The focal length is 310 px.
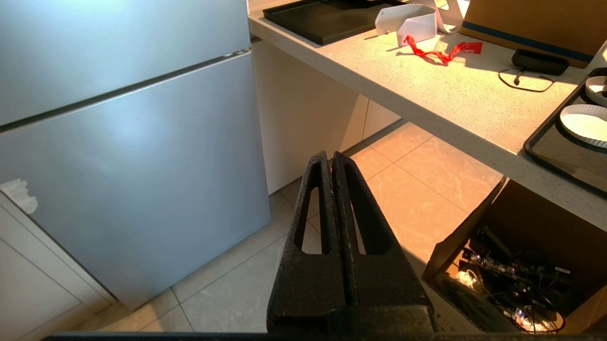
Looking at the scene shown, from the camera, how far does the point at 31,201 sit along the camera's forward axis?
0.674m

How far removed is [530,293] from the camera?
3.504 feet

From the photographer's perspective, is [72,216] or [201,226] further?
[201,226]

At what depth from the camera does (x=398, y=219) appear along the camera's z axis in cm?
136.8

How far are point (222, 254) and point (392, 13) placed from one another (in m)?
1.035

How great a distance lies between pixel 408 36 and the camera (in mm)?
658

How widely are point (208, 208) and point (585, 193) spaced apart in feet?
3.085

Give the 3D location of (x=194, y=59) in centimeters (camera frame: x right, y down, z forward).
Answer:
(-25.2, -25.5, 72.8)

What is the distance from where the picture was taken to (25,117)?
58.8 cm

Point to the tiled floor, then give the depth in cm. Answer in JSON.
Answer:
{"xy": [408, 189], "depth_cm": 148.8}

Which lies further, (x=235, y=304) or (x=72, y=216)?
(x=235, y=304)

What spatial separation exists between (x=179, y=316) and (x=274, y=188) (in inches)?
23.35

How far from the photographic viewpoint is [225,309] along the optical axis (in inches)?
43.18

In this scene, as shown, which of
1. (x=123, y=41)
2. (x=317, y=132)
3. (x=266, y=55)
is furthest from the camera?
(x=317, y=132)

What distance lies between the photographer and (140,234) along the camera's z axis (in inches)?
35.85

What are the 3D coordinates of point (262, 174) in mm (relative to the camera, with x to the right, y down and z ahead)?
(-143, 22, 1119)

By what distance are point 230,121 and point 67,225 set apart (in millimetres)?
481

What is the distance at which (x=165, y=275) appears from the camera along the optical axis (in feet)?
3.562
